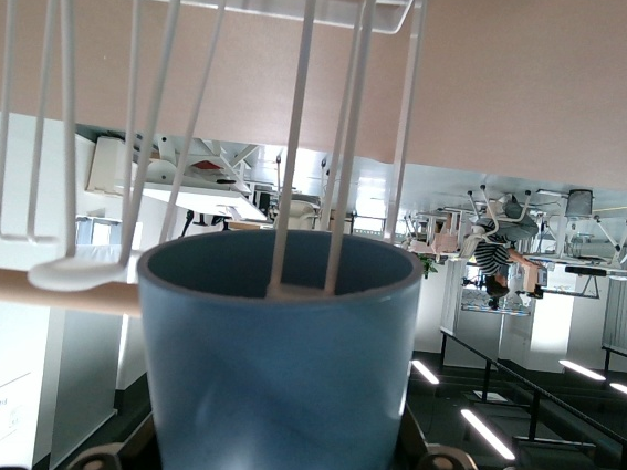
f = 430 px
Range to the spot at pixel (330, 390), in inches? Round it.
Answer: 4
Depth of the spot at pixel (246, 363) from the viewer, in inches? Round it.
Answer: 3
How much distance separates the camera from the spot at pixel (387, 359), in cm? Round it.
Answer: 10
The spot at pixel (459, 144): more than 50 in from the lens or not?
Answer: No.
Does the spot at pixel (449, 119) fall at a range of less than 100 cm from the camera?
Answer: Yes.
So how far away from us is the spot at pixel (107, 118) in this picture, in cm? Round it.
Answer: 55
